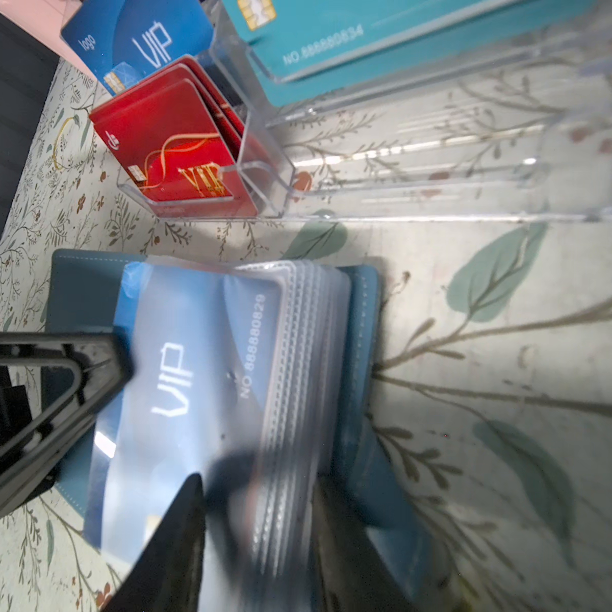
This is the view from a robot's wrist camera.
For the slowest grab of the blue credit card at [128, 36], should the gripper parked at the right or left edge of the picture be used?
right
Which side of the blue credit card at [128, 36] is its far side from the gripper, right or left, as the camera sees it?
left
